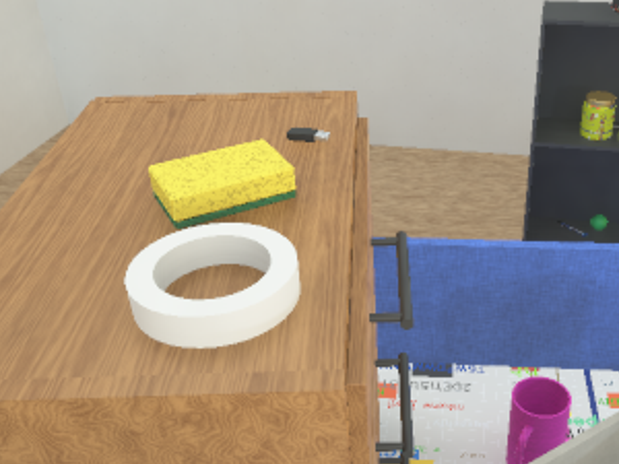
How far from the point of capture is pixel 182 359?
46.5 cm

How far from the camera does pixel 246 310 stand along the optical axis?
466 mm

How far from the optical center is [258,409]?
0.44m

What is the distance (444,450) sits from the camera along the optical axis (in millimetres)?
988

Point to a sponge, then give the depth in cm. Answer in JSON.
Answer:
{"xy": [221, 182], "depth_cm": 60.1}

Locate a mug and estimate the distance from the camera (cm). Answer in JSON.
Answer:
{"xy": [537, 427], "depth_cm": 87.8}

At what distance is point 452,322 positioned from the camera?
1263mm

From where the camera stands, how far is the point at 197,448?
1.508ft
